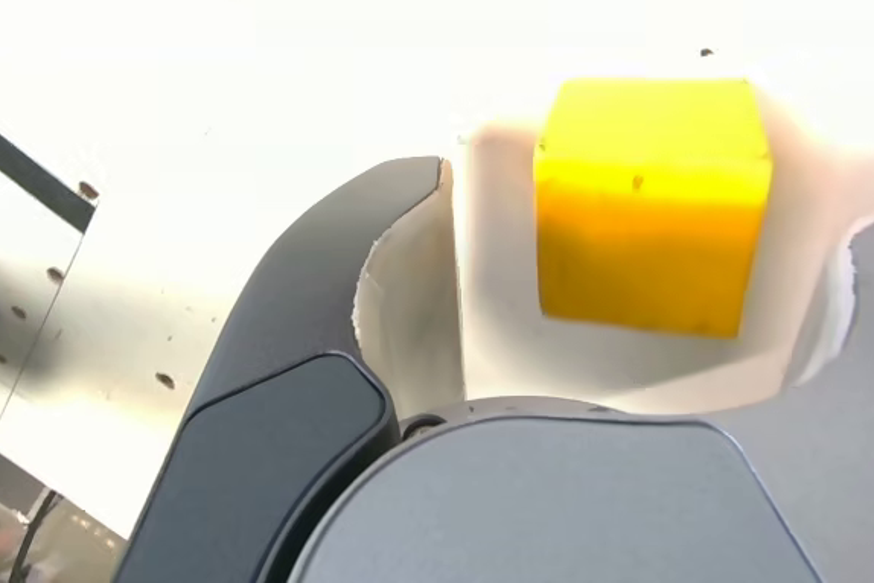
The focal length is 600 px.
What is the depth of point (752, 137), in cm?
10.2
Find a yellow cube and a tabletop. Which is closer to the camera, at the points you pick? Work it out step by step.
Yellow cube: at (653, 209), depth ≈ 10.2 cm
Tabletop: at (344, 50), depth ≈ 15.2 cm
Comparison: 10.2 < 15.2
Closer: yellow cube
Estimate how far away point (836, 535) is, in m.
0.050
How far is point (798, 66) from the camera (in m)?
0.121
